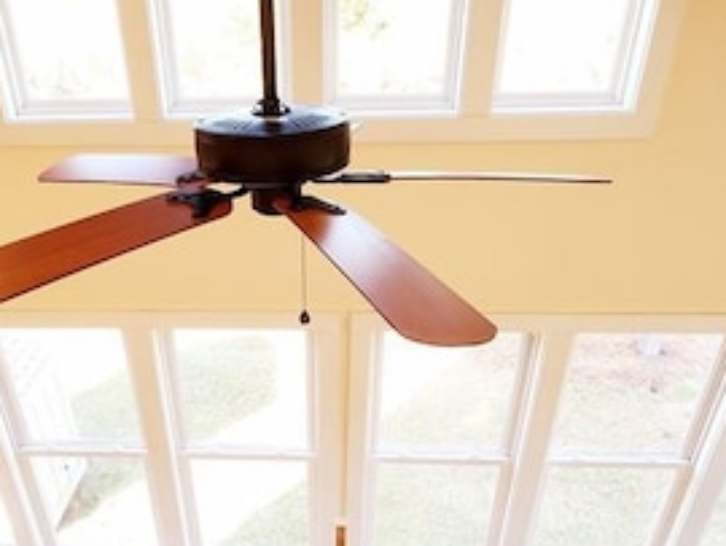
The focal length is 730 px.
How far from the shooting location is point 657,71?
115 inches

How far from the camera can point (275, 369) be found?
3676 millimetres

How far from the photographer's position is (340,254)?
1.27 m

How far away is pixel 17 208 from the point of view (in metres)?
3.07

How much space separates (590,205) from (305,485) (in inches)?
82.3

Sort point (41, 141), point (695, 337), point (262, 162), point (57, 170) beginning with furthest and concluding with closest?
point (695, 337) > point (41, 141) > point (57, 170) > point (262, 162)

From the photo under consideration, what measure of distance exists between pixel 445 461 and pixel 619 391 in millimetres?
942

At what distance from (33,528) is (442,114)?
315cm

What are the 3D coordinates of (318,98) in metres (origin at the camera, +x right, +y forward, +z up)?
(-0.19, 2.99, 0.65)

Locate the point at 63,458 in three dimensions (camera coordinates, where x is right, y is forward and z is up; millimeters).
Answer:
(-1693, 3827, -1047)

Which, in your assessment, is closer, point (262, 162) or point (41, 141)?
point (262, 162)

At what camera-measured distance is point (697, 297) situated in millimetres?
3366

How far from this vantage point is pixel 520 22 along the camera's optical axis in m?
3.02

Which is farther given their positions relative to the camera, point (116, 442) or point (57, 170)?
point (116, 442)

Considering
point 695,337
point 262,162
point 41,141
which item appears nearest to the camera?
point 262,162

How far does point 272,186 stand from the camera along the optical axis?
1.35 metres

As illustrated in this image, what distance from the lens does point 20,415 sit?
3.70 meters

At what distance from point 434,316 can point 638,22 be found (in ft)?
7.25

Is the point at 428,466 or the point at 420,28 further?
the point at 428,466

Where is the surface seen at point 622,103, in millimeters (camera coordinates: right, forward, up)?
(965, 3030, 603)

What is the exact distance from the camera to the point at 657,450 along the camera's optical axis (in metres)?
3.88

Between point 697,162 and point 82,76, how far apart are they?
2.47 m

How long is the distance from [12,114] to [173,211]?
196cm
